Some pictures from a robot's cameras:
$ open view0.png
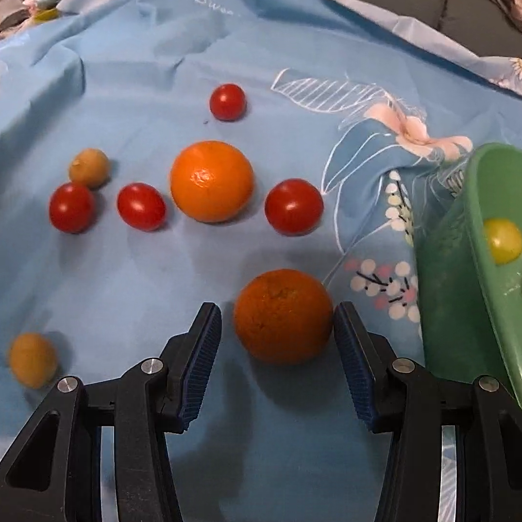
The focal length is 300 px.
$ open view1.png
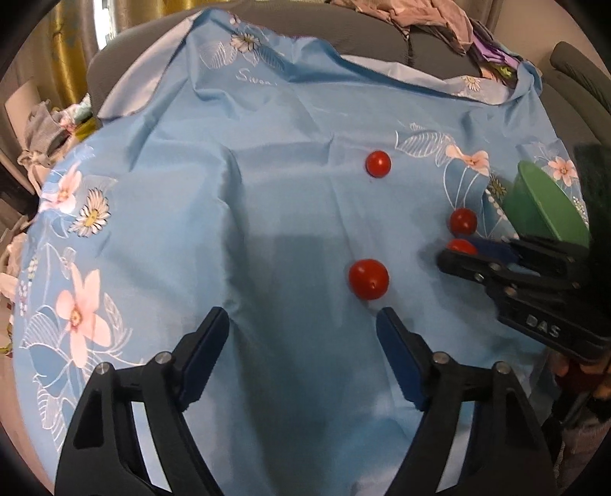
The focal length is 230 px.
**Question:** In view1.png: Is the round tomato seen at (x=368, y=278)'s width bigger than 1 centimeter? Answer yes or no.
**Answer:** yes

